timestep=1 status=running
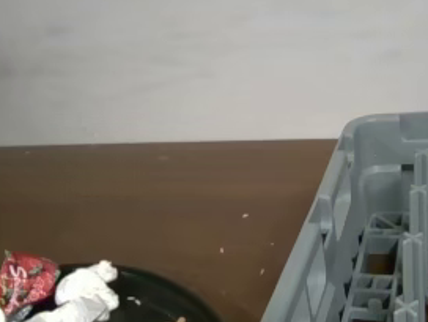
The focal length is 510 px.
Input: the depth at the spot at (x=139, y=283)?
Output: about 400 mm
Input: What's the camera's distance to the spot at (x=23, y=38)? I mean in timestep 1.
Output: about 765 mm
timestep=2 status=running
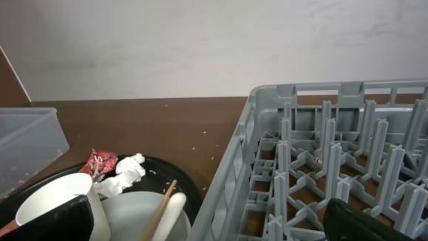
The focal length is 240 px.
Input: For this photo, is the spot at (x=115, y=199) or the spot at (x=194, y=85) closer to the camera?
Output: the spot at (x=115, y=199)
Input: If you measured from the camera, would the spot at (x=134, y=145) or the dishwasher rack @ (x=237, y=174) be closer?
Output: the dishwasher rack @ (x=237, y=174)
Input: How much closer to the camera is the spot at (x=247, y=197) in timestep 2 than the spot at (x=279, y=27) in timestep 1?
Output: 302 mm
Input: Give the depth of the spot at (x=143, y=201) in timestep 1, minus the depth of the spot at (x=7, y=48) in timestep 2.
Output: -260 mm
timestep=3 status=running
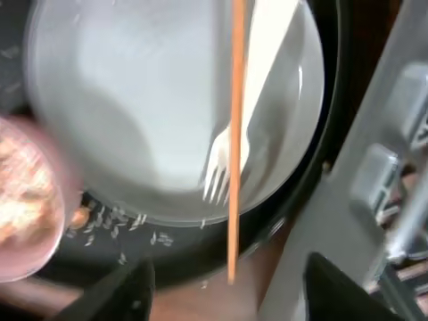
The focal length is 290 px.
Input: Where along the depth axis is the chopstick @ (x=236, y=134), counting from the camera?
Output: about 184 mm
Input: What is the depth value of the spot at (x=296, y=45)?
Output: about 175 mm
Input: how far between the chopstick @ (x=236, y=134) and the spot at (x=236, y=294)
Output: about 155 mm
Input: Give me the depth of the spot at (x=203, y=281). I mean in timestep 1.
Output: about 421 mm
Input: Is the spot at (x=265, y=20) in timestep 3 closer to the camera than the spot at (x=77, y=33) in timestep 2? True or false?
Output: true
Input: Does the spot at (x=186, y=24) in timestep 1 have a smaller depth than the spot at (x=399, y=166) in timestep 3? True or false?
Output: false
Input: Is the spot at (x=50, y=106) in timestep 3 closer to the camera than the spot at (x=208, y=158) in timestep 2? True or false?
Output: true
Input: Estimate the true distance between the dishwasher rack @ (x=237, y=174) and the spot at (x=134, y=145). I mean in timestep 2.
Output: about 309 mm
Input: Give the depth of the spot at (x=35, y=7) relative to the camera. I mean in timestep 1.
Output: about 731 mm
